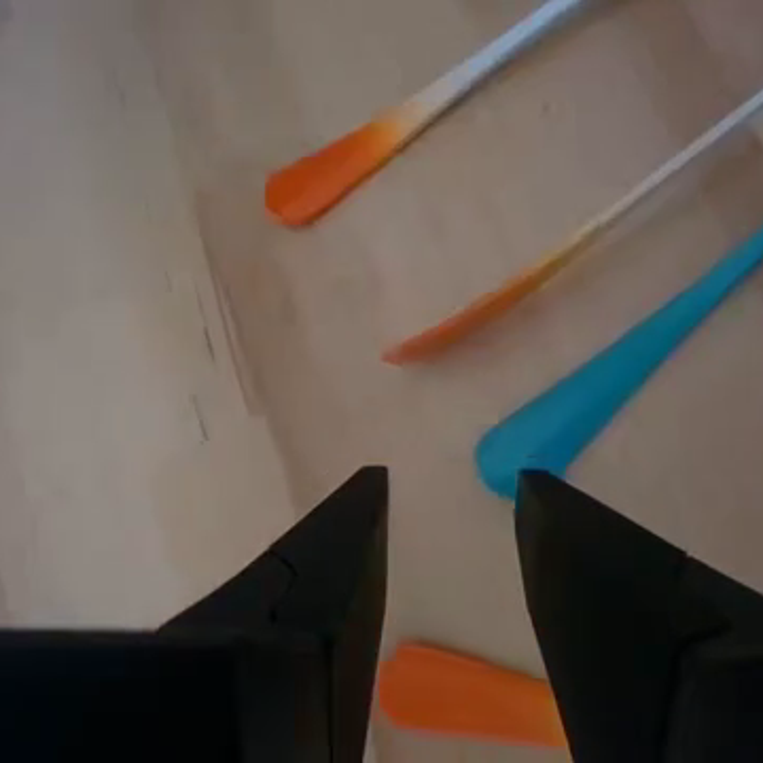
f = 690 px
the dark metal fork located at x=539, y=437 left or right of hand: Right.
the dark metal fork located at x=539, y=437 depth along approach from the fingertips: 0.052 m.
